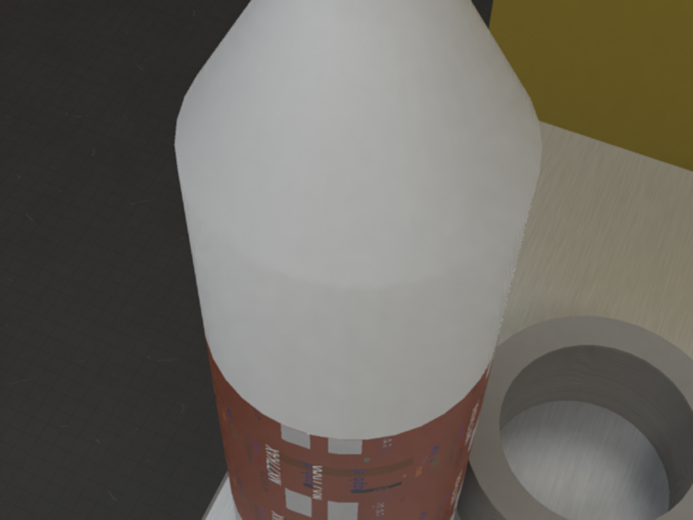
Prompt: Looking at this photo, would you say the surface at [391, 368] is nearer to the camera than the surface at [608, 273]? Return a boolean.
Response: True

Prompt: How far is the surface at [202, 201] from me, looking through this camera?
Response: That's 26.4 cm.

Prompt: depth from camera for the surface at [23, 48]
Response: I'd estimate 147.0 cm.

